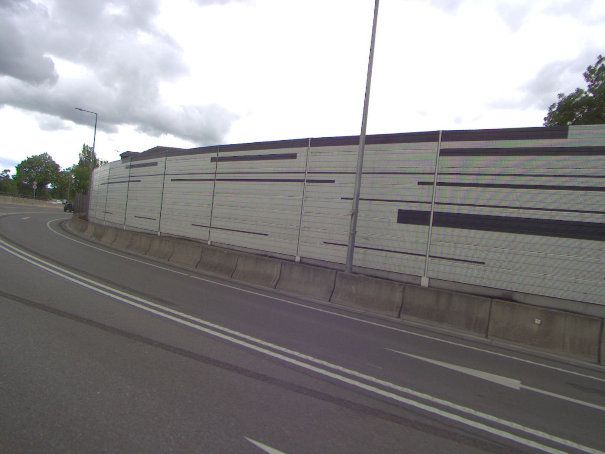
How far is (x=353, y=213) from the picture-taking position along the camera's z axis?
35.7 ft

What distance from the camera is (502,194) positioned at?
31.3 feet

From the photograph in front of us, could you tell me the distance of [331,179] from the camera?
12449 mm

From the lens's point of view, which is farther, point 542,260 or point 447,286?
point 447,286

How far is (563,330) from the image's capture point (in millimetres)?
7529

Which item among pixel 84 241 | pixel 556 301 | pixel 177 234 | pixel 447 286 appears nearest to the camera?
pixel 556 301

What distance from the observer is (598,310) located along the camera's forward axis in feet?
27.4

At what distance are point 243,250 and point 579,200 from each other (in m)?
10.9

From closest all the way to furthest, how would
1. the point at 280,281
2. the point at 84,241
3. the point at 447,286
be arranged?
the point at 447,286
the point at 280,281
the point at 84,241

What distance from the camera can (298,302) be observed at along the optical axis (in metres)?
9.69

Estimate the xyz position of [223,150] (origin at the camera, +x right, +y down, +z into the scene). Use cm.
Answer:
(-333, -310, 1601)

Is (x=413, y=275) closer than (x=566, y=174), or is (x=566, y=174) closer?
(x=566, y=174)

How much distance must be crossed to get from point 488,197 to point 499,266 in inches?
69.2

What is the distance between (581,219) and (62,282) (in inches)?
466

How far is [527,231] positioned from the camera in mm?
9170

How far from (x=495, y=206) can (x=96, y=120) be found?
4439cm

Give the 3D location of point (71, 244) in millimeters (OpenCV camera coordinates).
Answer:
(-10394, 771, 17103)

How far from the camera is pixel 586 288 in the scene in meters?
8.48

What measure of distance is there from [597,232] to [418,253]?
163 inches

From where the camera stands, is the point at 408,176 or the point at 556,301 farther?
the point at 408,176

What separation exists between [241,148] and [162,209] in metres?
6.47

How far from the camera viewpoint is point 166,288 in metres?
9.04

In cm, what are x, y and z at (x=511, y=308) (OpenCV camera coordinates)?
(463, 174, 808)
